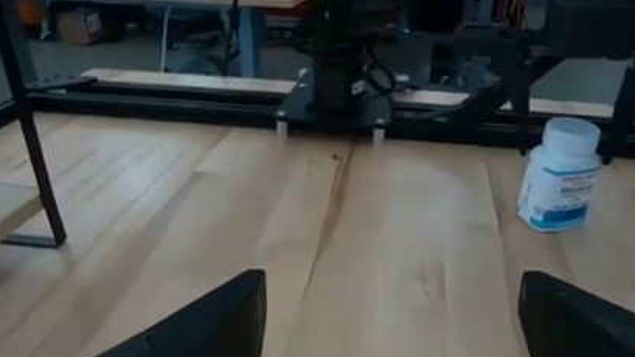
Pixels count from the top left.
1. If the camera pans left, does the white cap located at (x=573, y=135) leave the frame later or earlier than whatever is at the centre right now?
earlier
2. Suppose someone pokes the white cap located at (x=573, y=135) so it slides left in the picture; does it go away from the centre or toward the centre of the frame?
toward the centre
